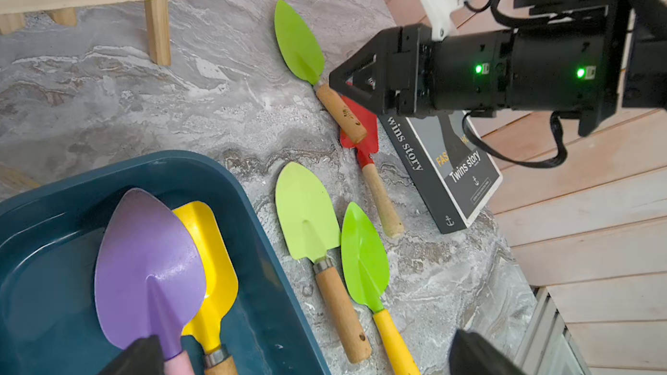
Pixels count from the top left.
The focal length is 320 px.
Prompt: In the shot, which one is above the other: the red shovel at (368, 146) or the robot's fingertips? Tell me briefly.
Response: In the shot, the red shovel at (368, 146) is above the robot's fingertips.

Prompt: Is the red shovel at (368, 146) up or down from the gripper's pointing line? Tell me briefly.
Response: It's down in the gripper's frame.

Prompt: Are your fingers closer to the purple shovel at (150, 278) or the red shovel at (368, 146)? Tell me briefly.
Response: That's the purple shovel.

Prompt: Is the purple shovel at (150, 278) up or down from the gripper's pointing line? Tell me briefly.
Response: Move down.

